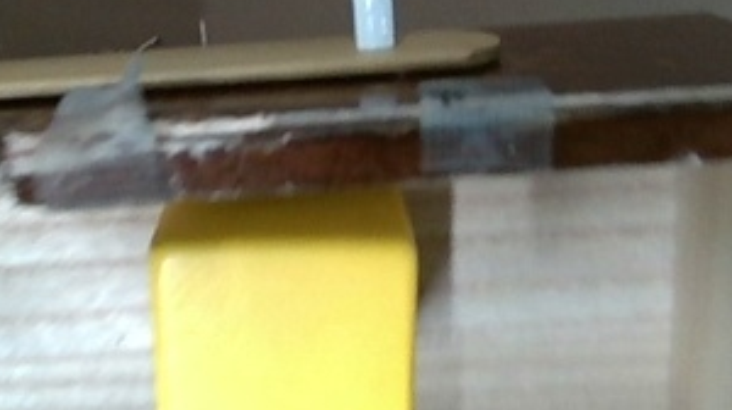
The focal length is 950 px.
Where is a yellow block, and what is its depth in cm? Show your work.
Position in the image: (284, 298)
Edges: (157, 334), (413, 334)
Size in the image = 413 − 157 = 256 px
Real size ≈ 5.0 cm
Depth = focal length × real size / size in the image = 950 × 5.0 / 256 = 18.6 cm
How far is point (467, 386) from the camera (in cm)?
23.5
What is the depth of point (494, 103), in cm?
15.1
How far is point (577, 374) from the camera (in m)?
0.23
